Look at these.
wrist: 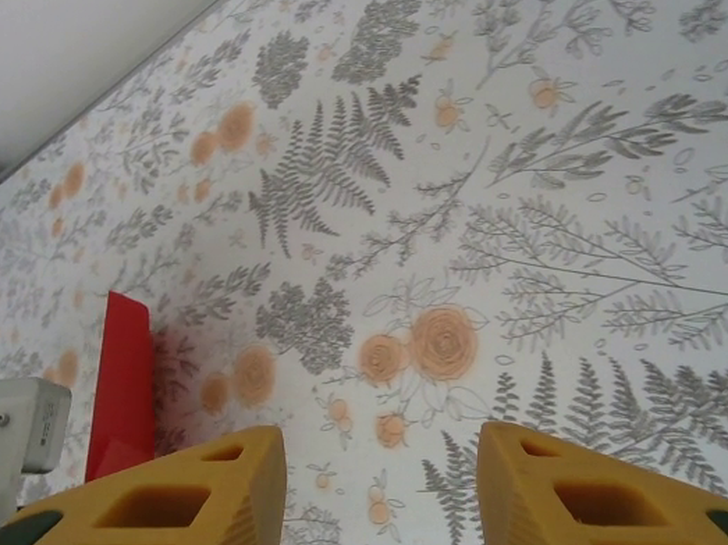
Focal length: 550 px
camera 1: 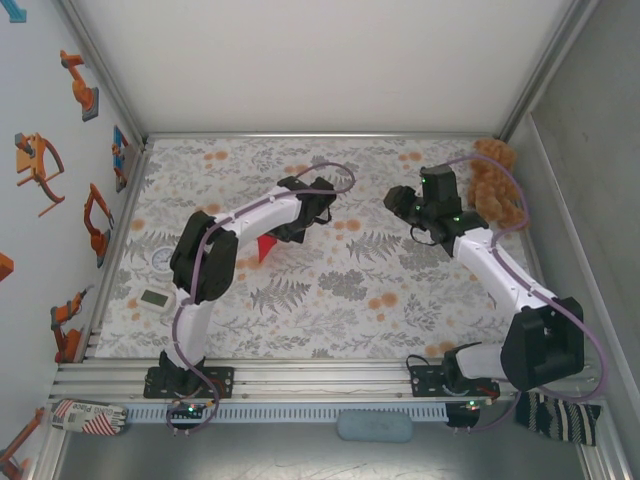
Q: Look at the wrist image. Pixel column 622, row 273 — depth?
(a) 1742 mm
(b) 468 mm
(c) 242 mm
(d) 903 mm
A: c
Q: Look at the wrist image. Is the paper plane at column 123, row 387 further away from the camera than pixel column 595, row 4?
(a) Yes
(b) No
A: a
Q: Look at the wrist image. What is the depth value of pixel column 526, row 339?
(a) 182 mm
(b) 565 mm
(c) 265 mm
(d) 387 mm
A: c
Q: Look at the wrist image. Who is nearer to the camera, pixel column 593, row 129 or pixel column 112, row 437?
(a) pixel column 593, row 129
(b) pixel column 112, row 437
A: a
